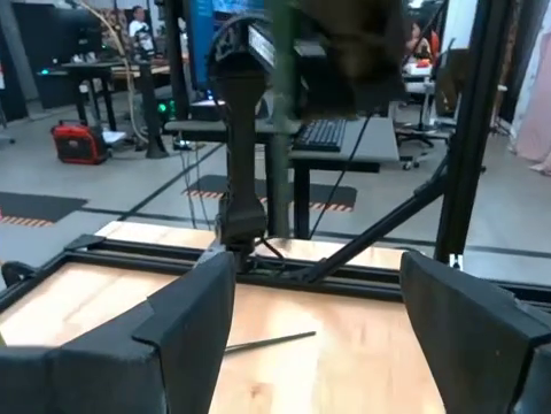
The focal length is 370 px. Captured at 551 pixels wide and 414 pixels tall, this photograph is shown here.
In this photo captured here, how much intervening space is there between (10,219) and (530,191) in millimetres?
4534

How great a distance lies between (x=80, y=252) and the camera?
2.629 feet

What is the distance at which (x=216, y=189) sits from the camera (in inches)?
134.19

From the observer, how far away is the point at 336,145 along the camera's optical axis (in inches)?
51.07

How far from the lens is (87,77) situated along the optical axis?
423.4 centimetres

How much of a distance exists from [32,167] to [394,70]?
15.728ft

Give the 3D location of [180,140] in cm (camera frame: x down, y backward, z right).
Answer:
(-24.3, -138.2, -34.7)

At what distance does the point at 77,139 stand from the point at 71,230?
66.50 inches

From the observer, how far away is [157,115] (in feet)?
13.807

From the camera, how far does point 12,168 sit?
4122 mm

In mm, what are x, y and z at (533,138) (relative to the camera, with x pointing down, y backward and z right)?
(-723, -3837, 2731)

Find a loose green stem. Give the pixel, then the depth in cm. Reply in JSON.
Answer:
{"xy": [272, 343], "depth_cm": 56.9}

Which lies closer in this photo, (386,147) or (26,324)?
(26,324)

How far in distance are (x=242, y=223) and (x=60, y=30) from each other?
15.041ft

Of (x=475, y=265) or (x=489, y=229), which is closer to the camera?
(x=475, y=265)

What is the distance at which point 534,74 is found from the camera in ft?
12.169

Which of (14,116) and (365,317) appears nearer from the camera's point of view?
(365,317)

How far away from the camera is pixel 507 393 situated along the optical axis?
2.50 inches
